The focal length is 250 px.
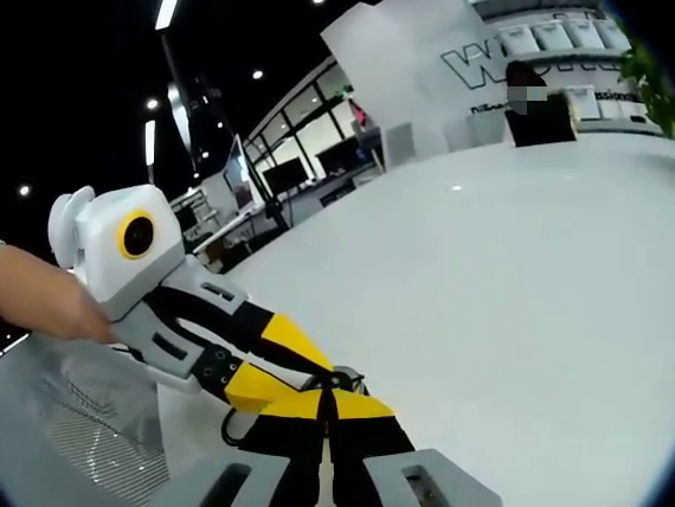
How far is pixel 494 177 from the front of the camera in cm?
42.3

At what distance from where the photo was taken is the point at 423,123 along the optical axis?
212.1 centimetres

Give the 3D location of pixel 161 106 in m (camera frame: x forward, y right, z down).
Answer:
(1.978, -1.979, -1.738)

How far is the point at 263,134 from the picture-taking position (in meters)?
4.280

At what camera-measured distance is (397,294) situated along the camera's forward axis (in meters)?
0.224

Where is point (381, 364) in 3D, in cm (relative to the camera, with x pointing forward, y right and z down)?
(15.6, 3.1, 7.4)

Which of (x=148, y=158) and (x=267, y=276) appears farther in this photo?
(x=148, y=158)

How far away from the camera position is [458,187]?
450 mm

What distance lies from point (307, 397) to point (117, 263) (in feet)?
0.396

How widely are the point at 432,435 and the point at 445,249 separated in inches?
8.04

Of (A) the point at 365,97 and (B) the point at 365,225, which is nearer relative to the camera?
(B) the point at 365,225

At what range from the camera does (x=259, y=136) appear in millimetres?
4339

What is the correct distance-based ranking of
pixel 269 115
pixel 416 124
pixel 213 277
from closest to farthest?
pixel 213 277 → pixel 416 124 → pixel 269 115

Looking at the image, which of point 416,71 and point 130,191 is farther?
point 416,71

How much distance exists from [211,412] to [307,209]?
2.085 m

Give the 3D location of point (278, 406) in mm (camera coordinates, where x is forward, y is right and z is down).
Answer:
(82, -22, 59)

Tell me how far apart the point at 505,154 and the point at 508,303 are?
658 millimetres

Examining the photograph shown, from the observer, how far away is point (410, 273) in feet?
0.817

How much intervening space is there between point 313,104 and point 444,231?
150.48 inches

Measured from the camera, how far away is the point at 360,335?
193mm

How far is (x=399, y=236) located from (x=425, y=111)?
2289mm

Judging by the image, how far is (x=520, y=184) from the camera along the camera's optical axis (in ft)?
1.089

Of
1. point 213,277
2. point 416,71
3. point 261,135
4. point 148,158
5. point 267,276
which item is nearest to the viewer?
point 213,277
